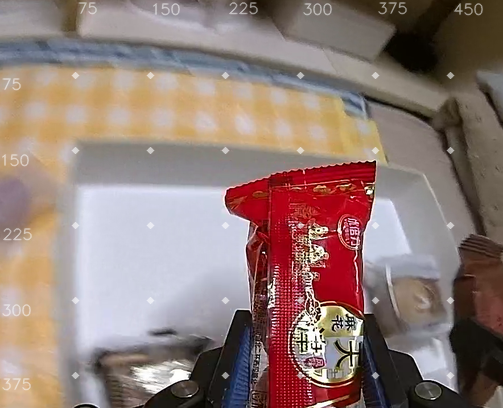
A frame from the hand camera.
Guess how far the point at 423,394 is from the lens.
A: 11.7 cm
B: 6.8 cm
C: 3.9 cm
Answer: B
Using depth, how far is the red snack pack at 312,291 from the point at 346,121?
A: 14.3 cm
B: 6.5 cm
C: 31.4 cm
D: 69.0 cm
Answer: C
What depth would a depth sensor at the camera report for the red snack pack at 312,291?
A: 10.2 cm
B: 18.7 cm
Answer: A
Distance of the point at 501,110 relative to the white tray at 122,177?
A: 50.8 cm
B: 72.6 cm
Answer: A
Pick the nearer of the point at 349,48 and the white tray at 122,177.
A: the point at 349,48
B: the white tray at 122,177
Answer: B
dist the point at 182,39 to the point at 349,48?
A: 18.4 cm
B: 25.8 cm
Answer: B
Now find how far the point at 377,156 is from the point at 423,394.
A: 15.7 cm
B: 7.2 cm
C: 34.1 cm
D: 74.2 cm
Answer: C
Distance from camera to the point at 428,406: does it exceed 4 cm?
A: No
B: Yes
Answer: B
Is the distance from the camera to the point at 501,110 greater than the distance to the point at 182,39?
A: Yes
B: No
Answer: A
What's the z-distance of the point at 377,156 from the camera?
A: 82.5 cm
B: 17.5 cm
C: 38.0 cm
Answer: C
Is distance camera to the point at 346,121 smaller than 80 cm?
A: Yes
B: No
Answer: A
